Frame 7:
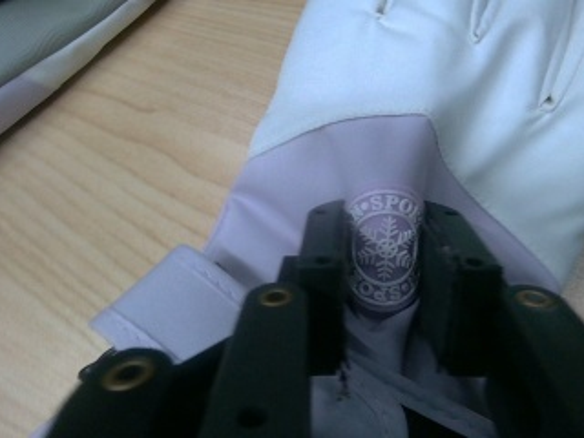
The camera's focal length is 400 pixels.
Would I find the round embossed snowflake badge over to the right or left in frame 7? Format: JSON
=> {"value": "right"}
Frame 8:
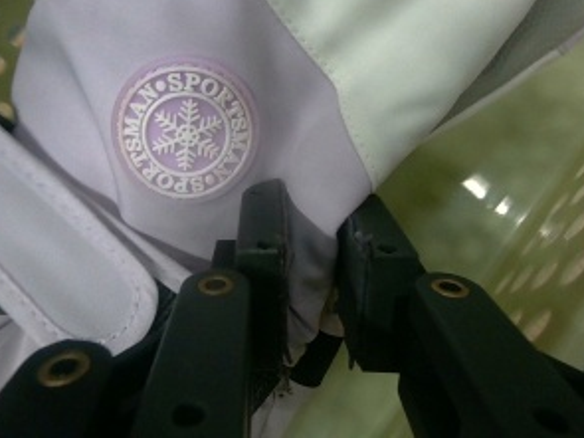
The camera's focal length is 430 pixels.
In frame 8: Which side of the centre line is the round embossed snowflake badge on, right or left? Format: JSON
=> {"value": "left"}
